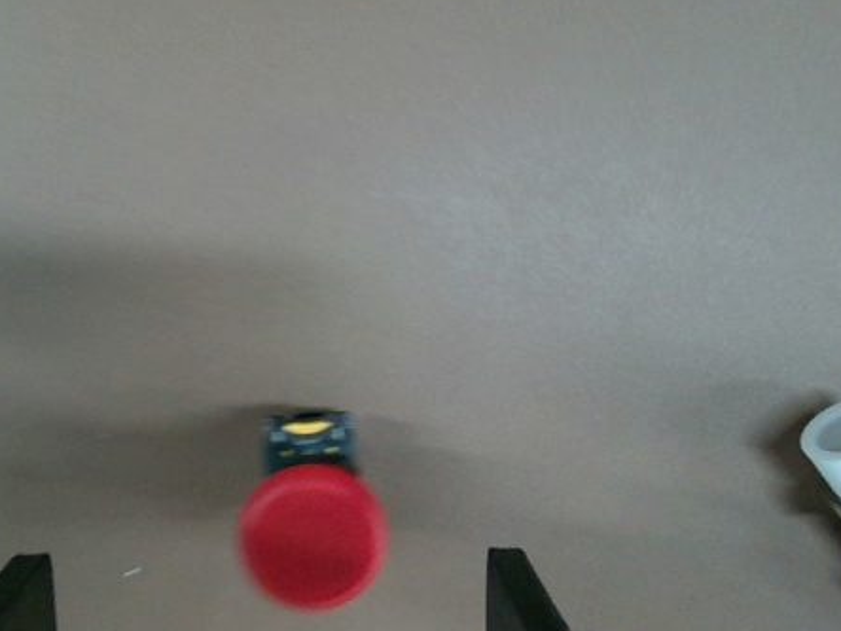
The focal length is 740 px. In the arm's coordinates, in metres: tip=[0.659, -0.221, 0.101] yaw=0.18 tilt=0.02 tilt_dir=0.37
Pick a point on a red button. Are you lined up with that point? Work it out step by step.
Red button: at (311, 539)
Where the gripper would land: (278, 519)
Error right in the picture ≈ 0.008 m
Error up in the picture ≈ -0.006 m
Picture right, in the arm's axes = (cos(yaw), sin(yaw)) = (cos(0.18), sin(0.18)) = (0.984, 0.179)
Picture up, in the arm's axes = (-sin(yaw), cos(yaw)) = (-0.179, 0.984)
Move = error right × picture right + error up × picture up = 0.008 × (0.984, 0.179) + (-0.006) × (-0.179, 0.984) = (0.009, -0.004) m
Goal = tip + move = (0.659, -0.221) + (0.009, -0.004) = (0.668, -0.225) m
Length of the move = √(0.009² + (-0.004)²) = 0.010 m
Lined up (within 0.02 m)? 0.010 < 0.02, so yes
